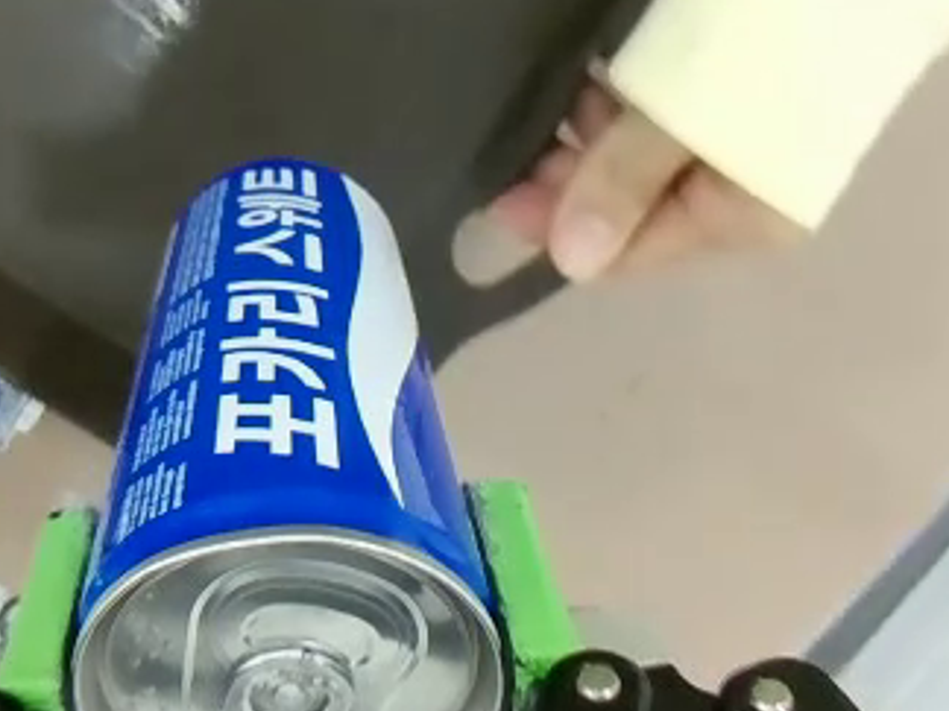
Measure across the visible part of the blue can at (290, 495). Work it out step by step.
Actual span ≈ 4.4 cm
Edge pixels: (114, 469), (470, 522)
Span in pixels = √((470 - 114)² + (522 - 469)²) = 360 px
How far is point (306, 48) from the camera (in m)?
0.31
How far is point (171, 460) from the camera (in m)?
0.12
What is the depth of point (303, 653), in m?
0.11
